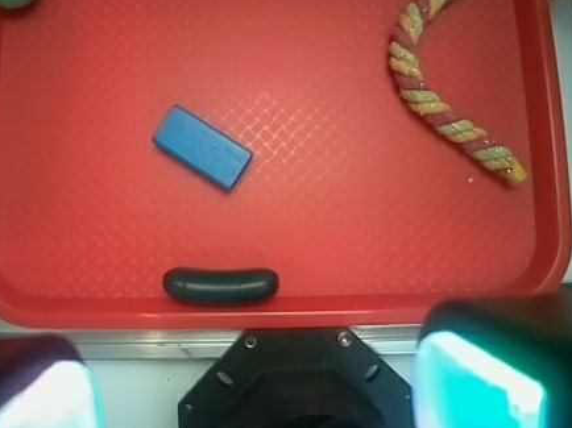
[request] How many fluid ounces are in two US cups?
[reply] There are 16 US fluid ounces in two US cups.
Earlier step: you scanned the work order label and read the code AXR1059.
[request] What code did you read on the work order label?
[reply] The code on the work order label was AXR1059.
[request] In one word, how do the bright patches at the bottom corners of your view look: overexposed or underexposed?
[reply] Overexposed
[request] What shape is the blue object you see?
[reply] A rectangular block
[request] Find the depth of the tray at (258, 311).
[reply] 27.8 cm.
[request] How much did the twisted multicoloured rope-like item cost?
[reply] Can't tell from the photo
